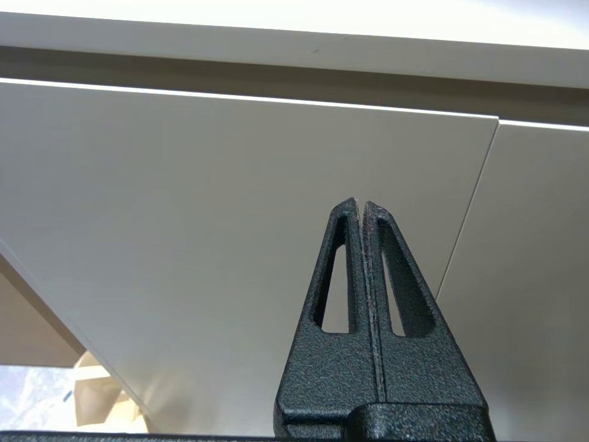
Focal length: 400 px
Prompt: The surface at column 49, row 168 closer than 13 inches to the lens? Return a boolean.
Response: false

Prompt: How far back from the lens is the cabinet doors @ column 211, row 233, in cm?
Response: 43.4 centimeters, roughly.

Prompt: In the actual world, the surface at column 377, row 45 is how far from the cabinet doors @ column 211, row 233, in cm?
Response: About 26.0 centimeters apart.

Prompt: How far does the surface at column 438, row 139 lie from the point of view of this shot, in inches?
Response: The camera is 11.5 inches from the surface at column 438, row 139.

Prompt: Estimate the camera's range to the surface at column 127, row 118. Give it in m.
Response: Approximately 0.347 meters.

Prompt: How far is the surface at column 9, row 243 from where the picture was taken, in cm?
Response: 53.9 centimeters.

